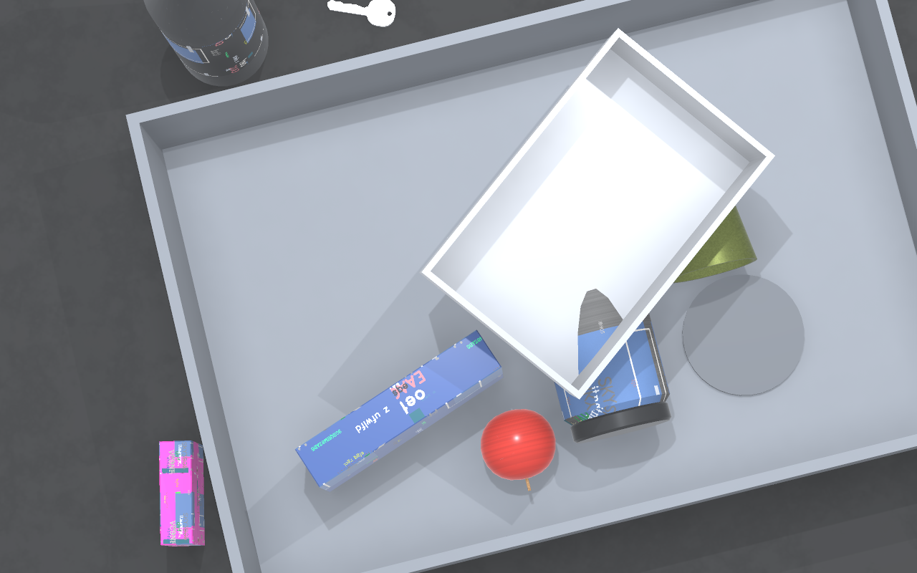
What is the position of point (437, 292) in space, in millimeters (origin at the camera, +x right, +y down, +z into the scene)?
(-17, 5, 1987)

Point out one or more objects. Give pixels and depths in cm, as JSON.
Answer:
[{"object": "key", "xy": [371, 11], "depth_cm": 201.8}, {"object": "box", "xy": [181, 493], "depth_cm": 190.7}]

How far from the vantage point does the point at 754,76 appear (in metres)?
2.001

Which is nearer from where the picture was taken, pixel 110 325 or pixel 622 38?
pixel 622 38

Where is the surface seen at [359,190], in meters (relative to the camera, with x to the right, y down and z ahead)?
(-0.082, -0.079, 2.000)

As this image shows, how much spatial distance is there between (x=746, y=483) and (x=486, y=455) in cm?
21.4

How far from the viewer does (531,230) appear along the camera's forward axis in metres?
1.894

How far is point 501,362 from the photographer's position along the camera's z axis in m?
1.979

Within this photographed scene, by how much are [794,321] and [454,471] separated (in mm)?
303

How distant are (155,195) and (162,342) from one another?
158 millimetres

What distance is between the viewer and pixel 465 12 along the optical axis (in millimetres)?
2018

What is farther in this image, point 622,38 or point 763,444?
point 763,444

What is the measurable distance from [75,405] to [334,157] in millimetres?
295

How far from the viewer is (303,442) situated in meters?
1.976

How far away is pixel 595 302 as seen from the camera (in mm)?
1895

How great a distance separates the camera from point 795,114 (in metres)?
1.996

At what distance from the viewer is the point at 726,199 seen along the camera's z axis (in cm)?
185.2
